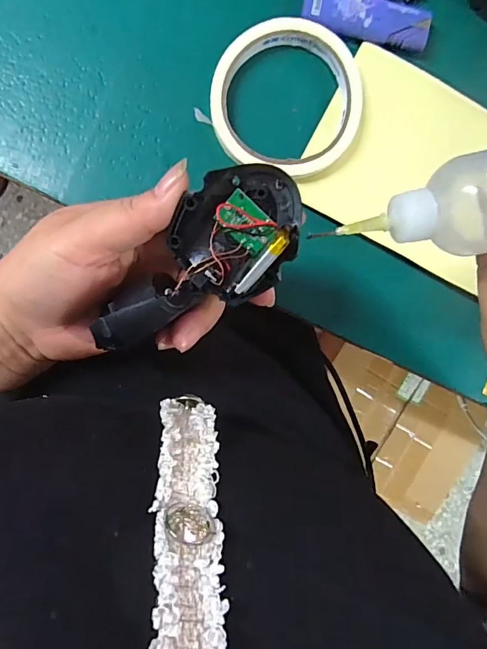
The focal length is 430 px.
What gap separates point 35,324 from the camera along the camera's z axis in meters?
0.203

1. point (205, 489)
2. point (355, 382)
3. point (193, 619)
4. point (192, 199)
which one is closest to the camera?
point (193, 619)

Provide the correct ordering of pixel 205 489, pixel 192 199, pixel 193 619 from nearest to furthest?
pixel 193 619 → pixel 205 489 → pixel 192 199

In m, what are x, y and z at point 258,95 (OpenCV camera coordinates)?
(0.009, -0.148, 0.280)

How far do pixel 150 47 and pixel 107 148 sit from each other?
0.226 ft

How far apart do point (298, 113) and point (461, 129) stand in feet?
0.337

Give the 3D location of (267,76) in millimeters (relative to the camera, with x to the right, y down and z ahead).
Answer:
(15, -160, 280)

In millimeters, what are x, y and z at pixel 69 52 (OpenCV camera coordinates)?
(-110, -171, 265)

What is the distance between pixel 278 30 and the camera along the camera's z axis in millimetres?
267

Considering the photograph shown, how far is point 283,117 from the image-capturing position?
0.283 m

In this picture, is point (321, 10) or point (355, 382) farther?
point (355, 382)

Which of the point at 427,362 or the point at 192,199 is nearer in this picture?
the point at 192,199

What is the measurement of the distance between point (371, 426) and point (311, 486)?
812 millimetres

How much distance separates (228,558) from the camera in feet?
0.463

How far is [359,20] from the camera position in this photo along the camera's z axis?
0.890 ft

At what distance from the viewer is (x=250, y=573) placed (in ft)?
0.469

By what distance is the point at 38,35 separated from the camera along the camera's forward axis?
26.3 cm

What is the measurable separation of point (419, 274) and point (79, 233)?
0.214 m

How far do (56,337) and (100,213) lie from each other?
69 millimetres

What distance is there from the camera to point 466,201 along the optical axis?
164 millimetres

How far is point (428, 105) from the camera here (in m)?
0.283

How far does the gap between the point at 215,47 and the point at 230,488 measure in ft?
0.874

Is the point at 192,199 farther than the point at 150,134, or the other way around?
the point at 150,134
